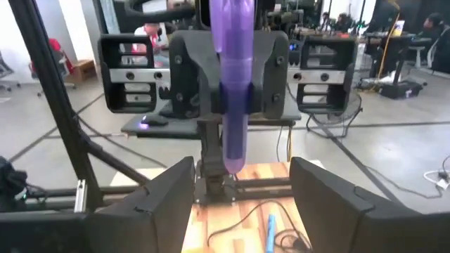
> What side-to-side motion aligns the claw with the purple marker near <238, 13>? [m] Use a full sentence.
To line the gripper up with the purple marker near <238, 13>, it needs to move 0.005 meters left.
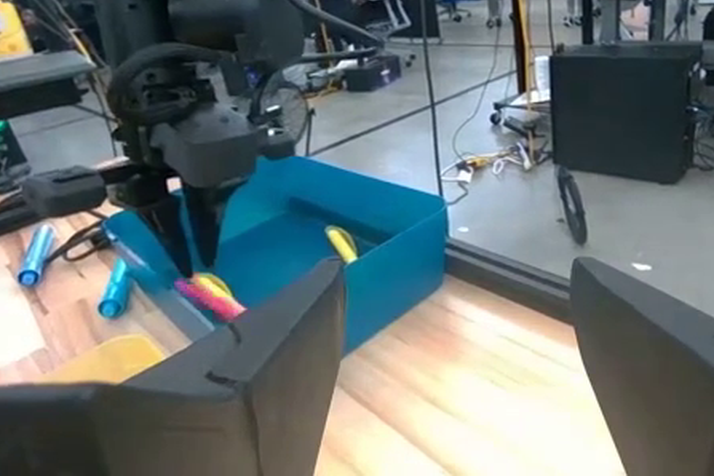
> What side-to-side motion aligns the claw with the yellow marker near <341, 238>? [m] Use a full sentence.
To line the gripper up with the yellow marker near <341, 238>, it needs to move 0.075 meters left.
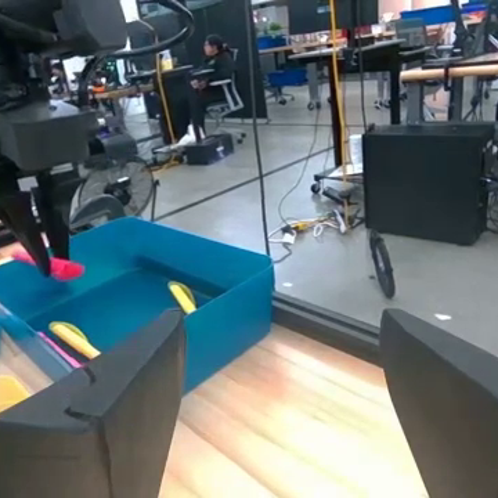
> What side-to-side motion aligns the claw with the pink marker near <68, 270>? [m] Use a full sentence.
To line the gripper up with the pink marker near <68, 270>, it needs to move 0.157 meters left.
